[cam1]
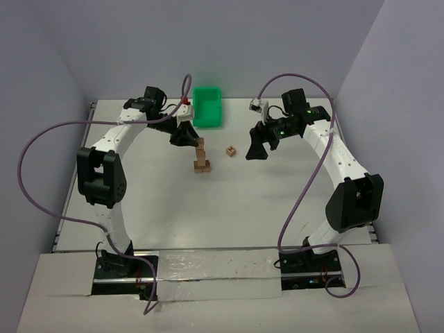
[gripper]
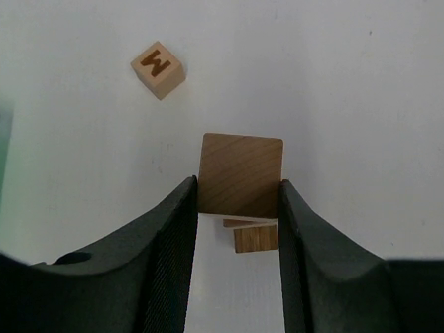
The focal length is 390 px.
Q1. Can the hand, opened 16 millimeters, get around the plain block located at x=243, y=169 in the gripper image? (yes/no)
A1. No

